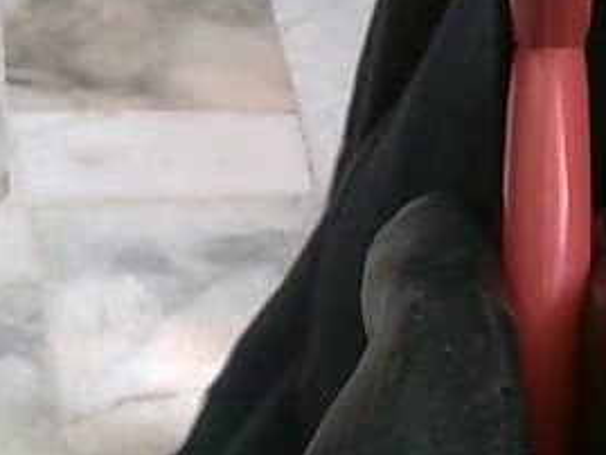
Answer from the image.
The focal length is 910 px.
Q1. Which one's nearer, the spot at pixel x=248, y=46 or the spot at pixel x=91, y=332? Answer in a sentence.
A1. For the spot at pixel x=248, y=46 versus the spot at pixel x=91, y=332, closer to the camera is the spot at pixel x=91, y=332.

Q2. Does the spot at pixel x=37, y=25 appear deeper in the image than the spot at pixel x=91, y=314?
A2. Yes.

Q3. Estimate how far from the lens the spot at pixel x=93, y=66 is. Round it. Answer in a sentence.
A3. Along the camera's viewing axis, the spot at pixel x=93, y=66 is 106 cm out.

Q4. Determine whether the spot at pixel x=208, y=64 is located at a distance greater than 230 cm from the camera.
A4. No.

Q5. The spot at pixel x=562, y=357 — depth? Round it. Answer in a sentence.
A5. From the lens, the spot at pixel x=562, y=357 is about 8 cm away.

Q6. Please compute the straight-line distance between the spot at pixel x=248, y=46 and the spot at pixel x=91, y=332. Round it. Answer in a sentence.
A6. distance from the spot at pixel x=248, y=46 to the spot at pixel x=91, y=332 is roughly 39 cm

